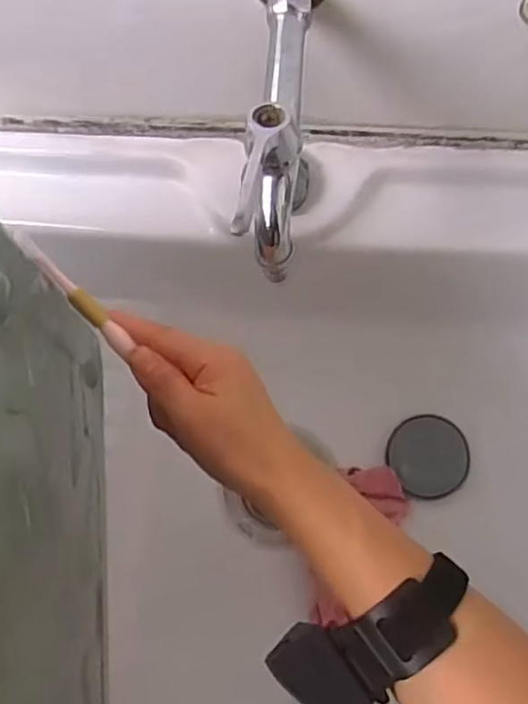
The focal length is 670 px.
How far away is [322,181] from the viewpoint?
1.686ft

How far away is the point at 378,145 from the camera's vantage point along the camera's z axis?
51.4cm

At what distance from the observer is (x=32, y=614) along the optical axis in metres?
0.42

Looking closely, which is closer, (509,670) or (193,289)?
(509,670)

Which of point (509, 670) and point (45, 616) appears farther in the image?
point (45, 616)

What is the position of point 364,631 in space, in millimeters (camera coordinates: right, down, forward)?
(51, 140, 333)

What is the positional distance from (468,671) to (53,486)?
273 millimetres

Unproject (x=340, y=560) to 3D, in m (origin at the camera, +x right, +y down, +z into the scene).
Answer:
(0.039, 0.106, 0.337)

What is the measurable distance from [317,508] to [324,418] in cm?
33.0

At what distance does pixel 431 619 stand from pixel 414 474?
1.169 feet

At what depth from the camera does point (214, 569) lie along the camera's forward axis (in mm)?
631

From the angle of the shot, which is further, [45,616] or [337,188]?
[337,188]

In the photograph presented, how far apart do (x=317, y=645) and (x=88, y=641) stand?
18.4 cm

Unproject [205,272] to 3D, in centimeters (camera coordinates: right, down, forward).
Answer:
(-5.3, -7.3, 61.4)

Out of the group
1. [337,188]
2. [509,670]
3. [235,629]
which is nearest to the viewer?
[509,670]

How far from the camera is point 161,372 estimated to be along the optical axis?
1.203 ft

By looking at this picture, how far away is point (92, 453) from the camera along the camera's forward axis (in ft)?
1.55

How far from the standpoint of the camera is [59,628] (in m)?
0.43

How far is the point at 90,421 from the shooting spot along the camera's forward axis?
481 millimetres

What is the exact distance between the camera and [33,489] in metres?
0.43

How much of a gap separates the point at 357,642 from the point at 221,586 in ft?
1.03

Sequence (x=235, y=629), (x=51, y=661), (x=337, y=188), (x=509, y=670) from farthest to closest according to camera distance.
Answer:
1. (x=235, y=629)
2. (x=337, y=188)
3. (x=51, y=661)
4. (x=509, y=670)

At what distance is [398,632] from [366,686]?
1.42 inches
